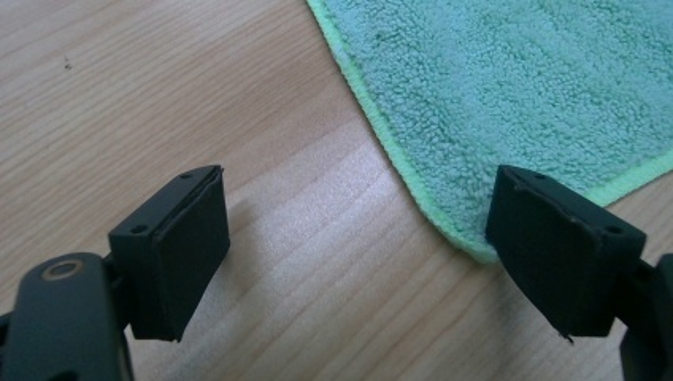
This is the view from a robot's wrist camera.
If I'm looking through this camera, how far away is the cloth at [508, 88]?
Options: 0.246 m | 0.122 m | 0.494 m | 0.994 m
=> 0.122 m
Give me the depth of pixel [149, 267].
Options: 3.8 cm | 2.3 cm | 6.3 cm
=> 6.3 cm
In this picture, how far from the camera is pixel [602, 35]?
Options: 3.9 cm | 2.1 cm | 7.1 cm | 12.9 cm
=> 12.9 cm
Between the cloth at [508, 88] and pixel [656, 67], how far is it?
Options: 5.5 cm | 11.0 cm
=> 5.5 cm
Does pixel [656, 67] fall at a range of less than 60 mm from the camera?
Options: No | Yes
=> No
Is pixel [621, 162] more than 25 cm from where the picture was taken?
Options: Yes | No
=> No
